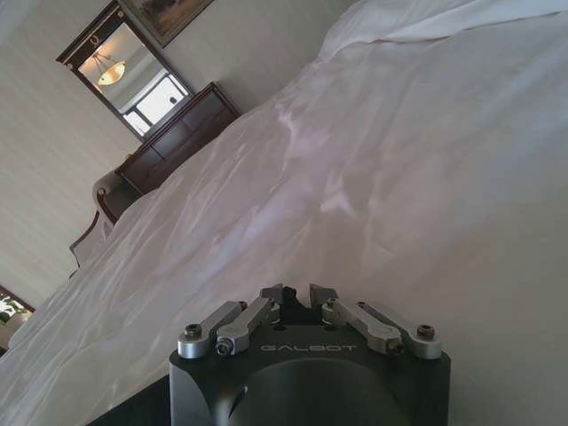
Looking through the camera, the surface at <103, 150> is about 3.33 meters away.
In camera coordinates, the surface at <99, 100> has a depth of 3.16 meters.
The actual distance between the surface at <286, 200> and the surface at <103, 150> is close to 3.47 meters.
As the crow flies, the surface at <99, 100> to the surface at <52, 368> is 3.29 meters.
Behind the surface at <286, 200>, at a greater camera distance, sits the surface at <207, 19>, by 2.66 meters.
